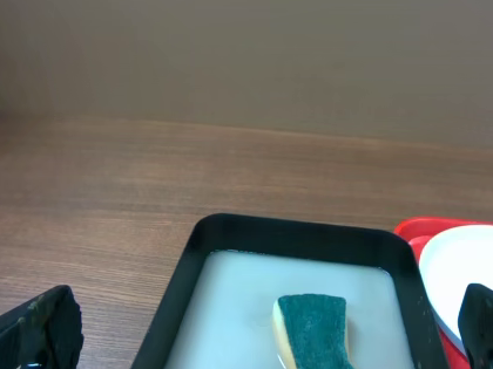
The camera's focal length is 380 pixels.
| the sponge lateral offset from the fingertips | 0.027 m right |
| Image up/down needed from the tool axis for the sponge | down |
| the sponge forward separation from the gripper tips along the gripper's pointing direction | 0.111 m |
